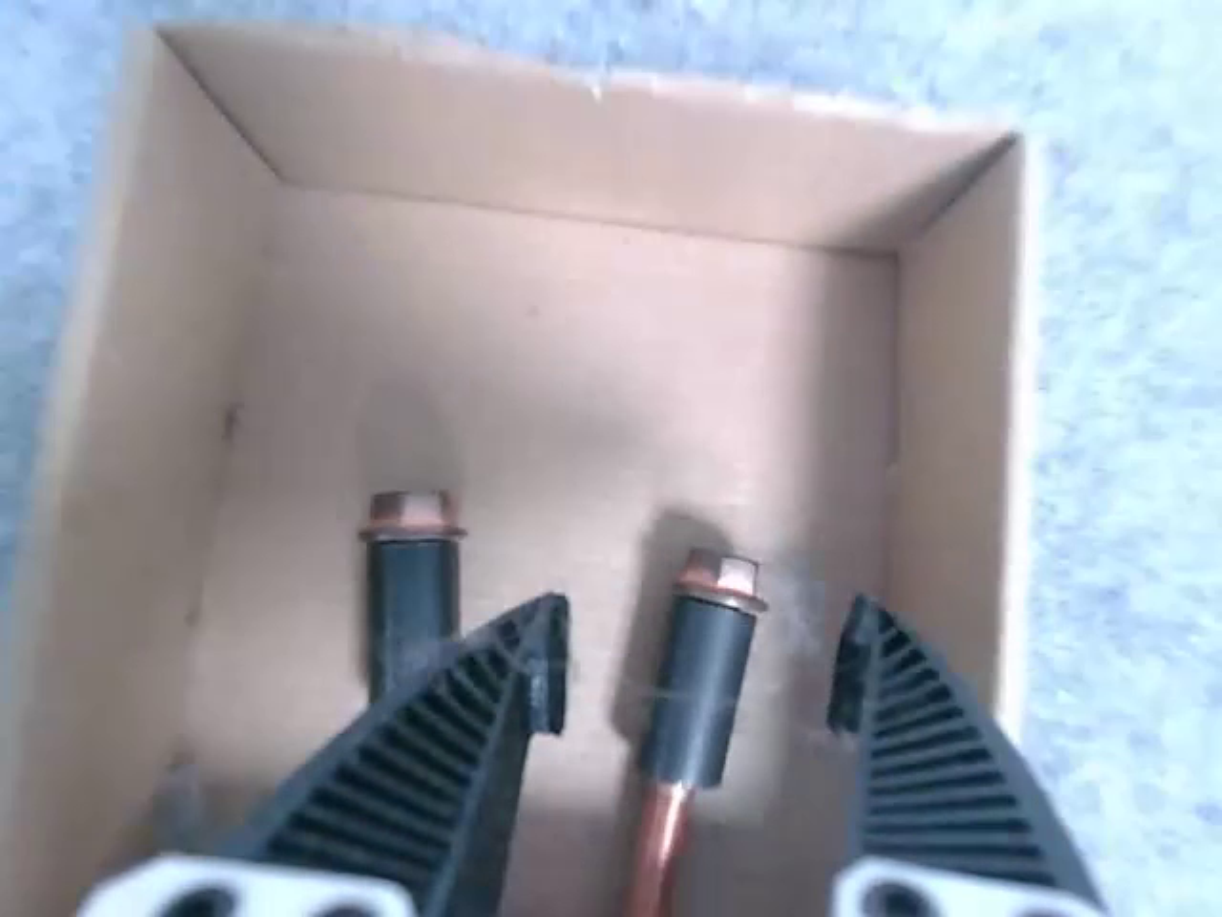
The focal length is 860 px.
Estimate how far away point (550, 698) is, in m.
0.108
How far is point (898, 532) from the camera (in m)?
0.181
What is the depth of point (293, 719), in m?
0.178
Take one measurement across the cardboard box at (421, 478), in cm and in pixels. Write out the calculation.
Physical span ≈ 15.4 cm
Edge pixels: (40, 468), (1025, 494)
Span in pixels = sqrt((1025 - 40)^2 + (494 - 468)^2) = 985 px
